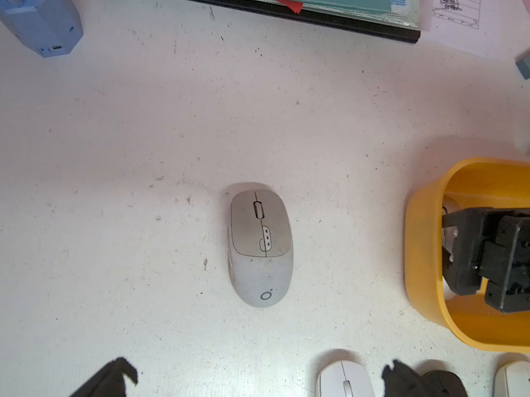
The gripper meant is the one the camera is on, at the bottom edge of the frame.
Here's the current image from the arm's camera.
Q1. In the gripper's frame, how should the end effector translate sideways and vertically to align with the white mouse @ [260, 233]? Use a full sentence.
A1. To line the gripper up with the white mouse @ [260, 233] in its own frame, it should move 0.2 inches right and 1.5 inches down.

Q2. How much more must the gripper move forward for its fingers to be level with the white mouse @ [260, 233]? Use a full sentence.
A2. The forward offset of the white mouse @ [260, 233] from the gripper's fingertips along the tool axis is 6.4 inches.

